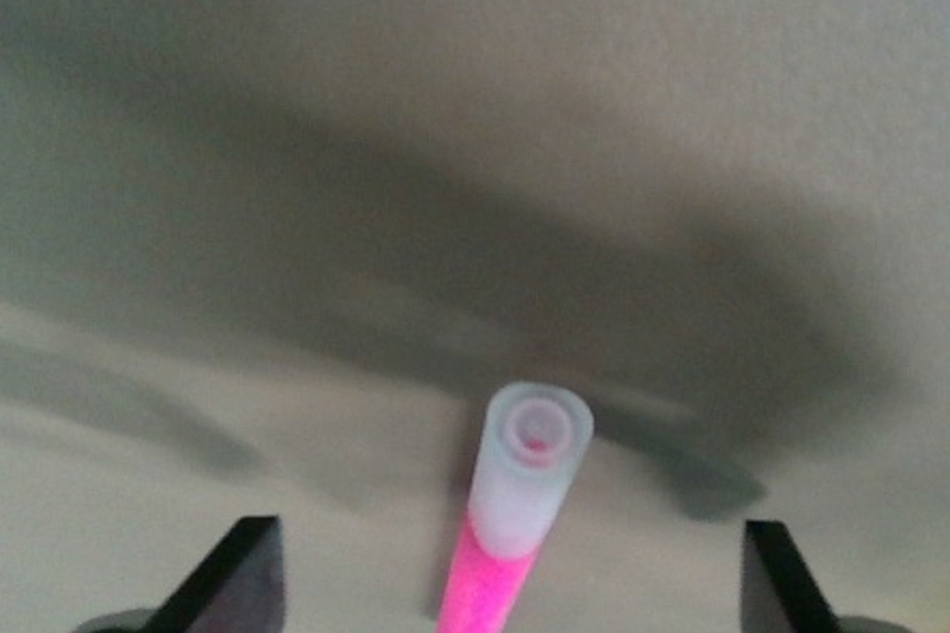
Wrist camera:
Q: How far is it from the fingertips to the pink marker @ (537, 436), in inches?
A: 2.2 inches.
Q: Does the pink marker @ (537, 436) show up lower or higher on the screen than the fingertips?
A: Higher.
